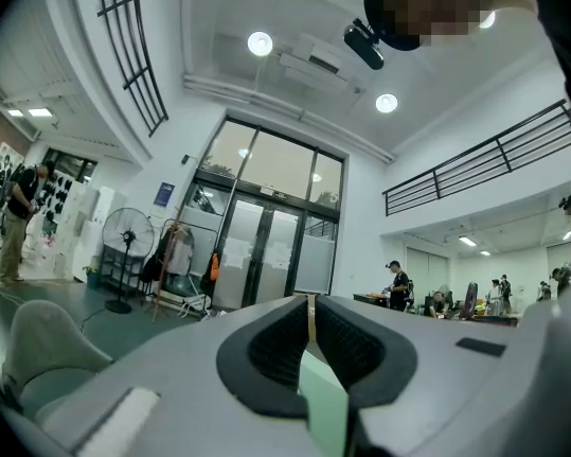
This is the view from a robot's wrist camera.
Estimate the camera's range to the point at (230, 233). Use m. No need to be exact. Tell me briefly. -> The depth of the point at (230, 233) is 3.0 m.
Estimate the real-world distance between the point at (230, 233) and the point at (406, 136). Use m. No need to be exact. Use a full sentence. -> distance from the point at (230, 233) to the point at (406, 136) is roughly 4.9 m
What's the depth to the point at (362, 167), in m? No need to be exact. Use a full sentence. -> The point at (362, 167) has a depth from the camera of 3.8 m.
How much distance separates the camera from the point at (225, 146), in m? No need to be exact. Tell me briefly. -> The depth at the point at (225, 146) is 3.3 m.
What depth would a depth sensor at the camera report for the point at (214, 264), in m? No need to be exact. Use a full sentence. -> The range from the camera to the point at (214, 264) is 2.5 m.
